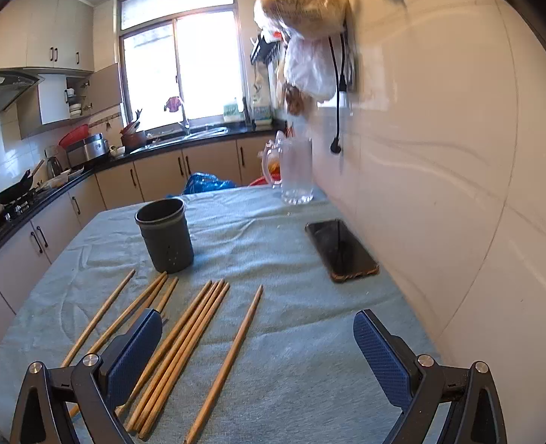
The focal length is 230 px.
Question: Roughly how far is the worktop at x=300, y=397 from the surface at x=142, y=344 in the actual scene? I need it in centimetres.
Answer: Approximately 16.9 cm.

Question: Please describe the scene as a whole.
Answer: A grey-blue surface in the foreground holds several wooden sticks, a dark cup, a flat dark rectangular object and a clear jug. Behind it is a kitchen with beige cabinets, a dark counter and a bright window. A glossy pale wall runs along the right side, and black gripper fingers appear at the bottom.

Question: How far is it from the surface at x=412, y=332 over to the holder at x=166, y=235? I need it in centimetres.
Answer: Approximately 36.1 cm.

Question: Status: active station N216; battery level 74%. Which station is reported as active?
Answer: Station N216.

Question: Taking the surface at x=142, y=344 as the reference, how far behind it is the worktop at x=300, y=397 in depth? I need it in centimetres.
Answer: Approximately 9.3 cm.

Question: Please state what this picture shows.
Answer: The picture shows a kitchen in which a dark cup and several thin wooden sticks rest on a grey-blue surface, with black gripper fingers visible at the lower edges.

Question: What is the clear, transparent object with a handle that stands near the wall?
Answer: It is a clear jug.

